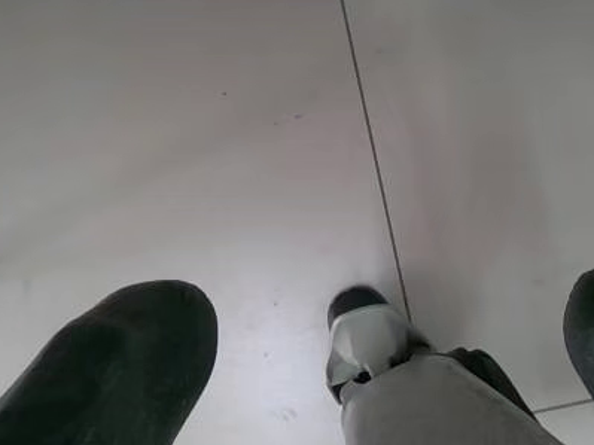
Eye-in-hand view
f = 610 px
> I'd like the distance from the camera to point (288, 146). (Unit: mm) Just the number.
606
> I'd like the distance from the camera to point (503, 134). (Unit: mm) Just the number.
583
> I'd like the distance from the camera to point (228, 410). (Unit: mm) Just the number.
611
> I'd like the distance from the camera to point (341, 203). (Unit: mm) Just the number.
598
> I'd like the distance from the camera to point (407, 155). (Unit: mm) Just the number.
592
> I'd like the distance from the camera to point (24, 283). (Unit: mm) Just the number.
631
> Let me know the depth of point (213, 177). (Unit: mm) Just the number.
613
